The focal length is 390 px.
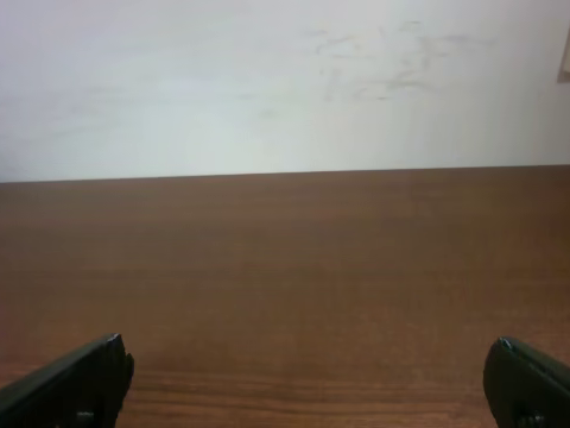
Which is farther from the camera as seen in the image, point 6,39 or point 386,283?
point 6,39

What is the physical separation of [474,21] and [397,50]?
0.108 meters

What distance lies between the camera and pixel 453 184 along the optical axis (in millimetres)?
554

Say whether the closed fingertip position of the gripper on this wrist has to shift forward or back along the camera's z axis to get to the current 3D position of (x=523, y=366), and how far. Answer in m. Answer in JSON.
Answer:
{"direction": "back", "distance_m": 0.018}

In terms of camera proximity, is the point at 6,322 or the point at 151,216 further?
the point at 151,216

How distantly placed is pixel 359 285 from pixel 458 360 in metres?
0.116

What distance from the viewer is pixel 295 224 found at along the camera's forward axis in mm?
492

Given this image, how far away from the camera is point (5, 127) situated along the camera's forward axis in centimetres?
63.9

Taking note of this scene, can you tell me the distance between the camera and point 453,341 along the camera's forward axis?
308mm

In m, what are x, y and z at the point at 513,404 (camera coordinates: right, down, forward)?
(0.050, 0.042, 0.081)

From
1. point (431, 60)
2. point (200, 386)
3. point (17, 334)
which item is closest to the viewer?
point (200, 386)

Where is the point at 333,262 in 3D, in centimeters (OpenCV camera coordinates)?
(5.3, 5.2, 41.7)

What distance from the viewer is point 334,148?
2.000 feet

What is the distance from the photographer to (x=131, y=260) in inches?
17.72

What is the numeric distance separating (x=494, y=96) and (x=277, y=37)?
0.330 m

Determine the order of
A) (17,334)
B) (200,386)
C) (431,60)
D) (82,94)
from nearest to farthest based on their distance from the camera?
1. (200,386)
2. (17,334)
3. (431,60)
4. (82,94)

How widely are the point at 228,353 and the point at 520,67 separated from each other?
0.544m

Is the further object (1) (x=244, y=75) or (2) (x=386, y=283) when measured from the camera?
(1) (x=244, y=75)

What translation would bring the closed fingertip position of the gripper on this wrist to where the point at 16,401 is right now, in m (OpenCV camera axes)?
(-0.048, -0.005, -0.032)

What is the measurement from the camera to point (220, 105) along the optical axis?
0.593 m

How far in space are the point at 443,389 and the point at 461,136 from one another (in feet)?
1.407

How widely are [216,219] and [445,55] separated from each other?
394mm

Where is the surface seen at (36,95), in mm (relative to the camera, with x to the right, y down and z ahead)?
(-382, -182, 609)

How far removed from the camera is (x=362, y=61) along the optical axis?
21.41 inches

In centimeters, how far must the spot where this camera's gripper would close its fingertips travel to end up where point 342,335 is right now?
24.5

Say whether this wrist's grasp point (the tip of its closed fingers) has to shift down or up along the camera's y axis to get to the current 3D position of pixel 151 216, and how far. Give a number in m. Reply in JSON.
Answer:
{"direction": "up", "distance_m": 0.030}

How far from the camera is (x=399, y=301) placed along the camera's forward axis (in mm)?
355
